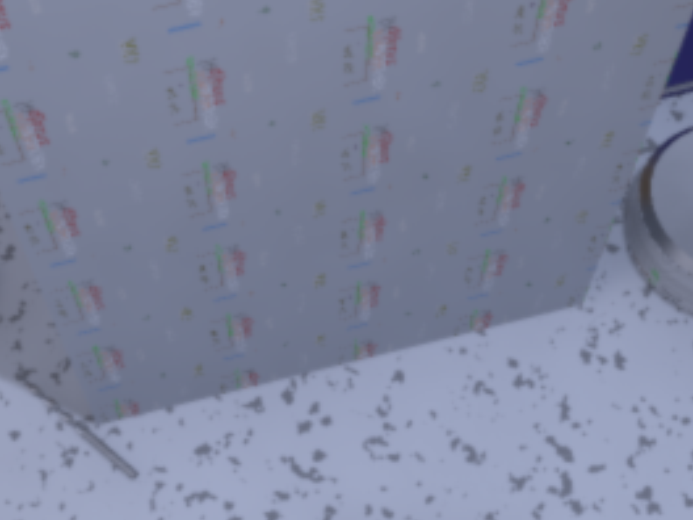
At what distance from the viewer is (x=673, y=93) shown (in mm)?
603

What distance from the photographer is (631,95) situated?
412mm

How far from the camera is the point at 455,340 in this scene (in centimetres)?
53.9

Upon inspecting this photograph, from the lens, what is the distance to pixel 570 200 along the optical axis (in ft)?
1.520

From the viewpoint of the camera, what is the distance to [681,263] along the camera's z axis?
0.522 meters

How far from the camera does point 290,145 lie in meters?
0.381

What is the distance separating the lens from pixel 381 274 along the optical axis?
1.546 feet
